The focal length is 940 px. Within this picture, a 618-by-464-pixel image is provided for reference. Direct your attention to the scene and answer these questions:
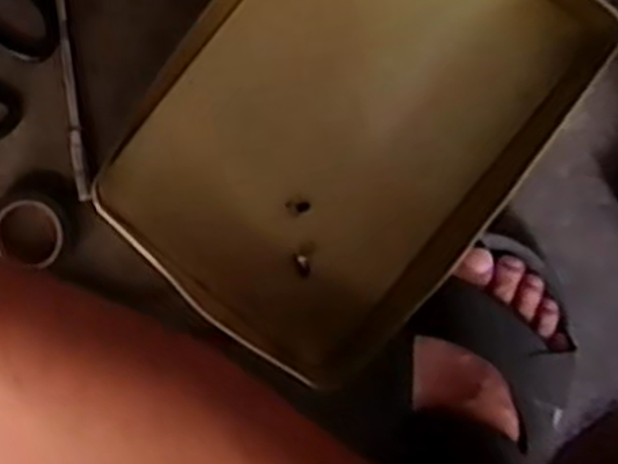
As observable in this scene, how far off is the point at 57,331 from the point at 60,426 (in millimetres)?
34

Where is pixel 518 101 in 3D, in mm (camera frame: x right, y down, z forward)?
(138, -92, 678)

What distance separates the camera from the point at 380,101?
67.6cm

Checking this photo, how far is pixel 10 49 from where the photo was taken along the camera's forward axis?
2.098ft

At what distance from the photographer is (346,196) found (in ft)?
2.234

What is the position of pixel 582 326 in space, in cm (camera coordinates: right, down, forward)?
(17.7, 5.9, 70.3)

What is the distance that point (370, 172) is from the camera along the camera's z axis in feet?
2.237

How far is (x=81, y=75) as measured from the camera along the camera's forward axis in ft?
2.121

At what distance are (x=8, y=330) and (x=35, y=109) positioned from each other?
336 mm

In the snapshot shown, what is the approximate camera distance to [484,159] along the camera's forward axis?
0.684m

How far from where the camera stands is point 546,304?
0.685 metres

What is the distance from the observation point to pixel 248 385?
1.180 feet

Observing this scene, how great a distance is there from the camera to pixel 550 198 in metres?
0.716

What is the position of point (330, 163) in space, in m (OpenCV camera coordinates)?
(0.012, -0.050, 0.678)

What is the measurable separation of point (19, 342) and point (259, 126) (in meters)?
0.353
